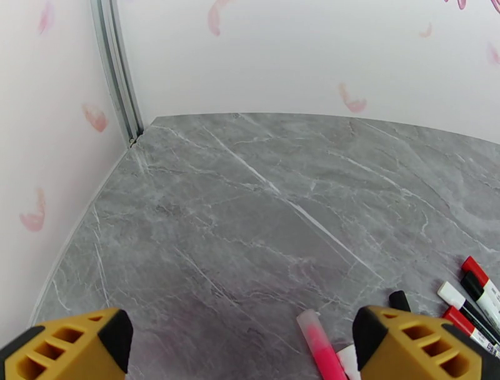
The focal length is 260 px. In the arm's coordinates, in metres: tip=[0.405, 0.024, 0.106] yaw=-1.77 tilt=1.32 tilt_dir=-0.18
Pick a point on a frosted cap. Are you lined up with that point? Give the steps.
Frosted cap: at (447, 292)
Spot straight below the gripper: (255, 368)
Offset right in the picture ≈ 0.174 m
Offset up in the picture ≈ 0.030 m
Picture right, in the arm's axes = (cos(yaw), sin(yaw)) = (cos(-1.77), sin(-1.77)) = (-0.198, -0.980)
Picture up, in the arm's axes = (-sin(yaw), cos(yaw)) = (0.980, -0.198)
Move = offset right × picture right + offset up × picture up = 0.174 × (-0.198, -0.980) + 0.030 × (0.980, -0.198) = (-0.005, -0.176) m
Goal = tip + move = (0.405, 0.024) + (-0.005, -0.176) = (0.400, -0.152) m
Length of the move = √((-0.005)² + (-0.176)²) = 0.176 m
Lined up (within 0.02 m)? 0.176 ≥ 0.02, so no
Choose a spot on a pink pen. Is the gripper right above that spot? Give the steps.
Pink pen: at (330, 369)
Spot straight below the gripper: (255, 368)
Offset right in the picture ≈ 0.053 m
Offset up in the picture ≈ -0.009 m
Picture right, in the arm's axes = (cos(yaw), sin(yaw)) = (cos(-1.77), sin(-1.77)) = (-0.198, -0.980)
Picture up, in the arm's axes = (-sin(yaw), cos(yaw)) = (0.980, -0.198)
Move = offset right × picture right + offset up × picture up = 0.053 × (-0.198, -0.980) + (-0.009) × (0.980, -0.198) = (-0.019, -0.050) m
Goal = tip + move = (0.405, 0.024) + (-0.019, -0.050) = (0.386, -0.026) m
Length of the move = √((-0.019)² + (-0.050)²) = 0.053 m
Lined up (within 0.02 m)? 0.053 ≥ 0.02, so no
